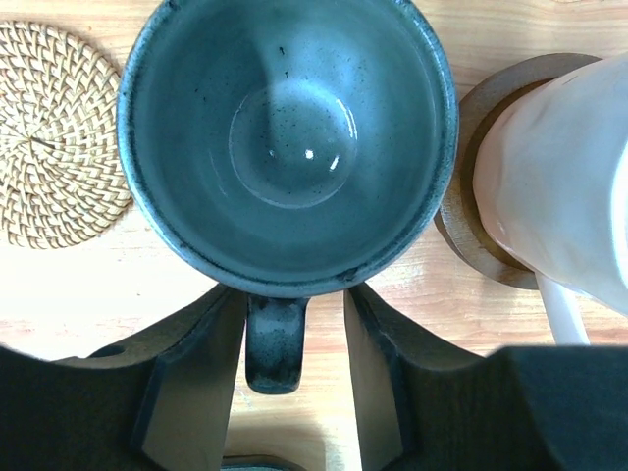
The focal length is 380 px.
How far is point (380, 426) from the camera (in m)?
0.080
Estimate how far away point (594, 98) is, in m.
0.104
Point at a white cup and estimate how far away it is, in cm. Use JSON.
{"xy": [550, 177], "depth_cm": 11.2}
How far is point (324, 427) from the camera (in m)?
0.207
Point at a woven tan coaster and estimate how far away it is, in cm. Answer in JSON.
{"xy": [64, 191], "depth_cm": 17.3}
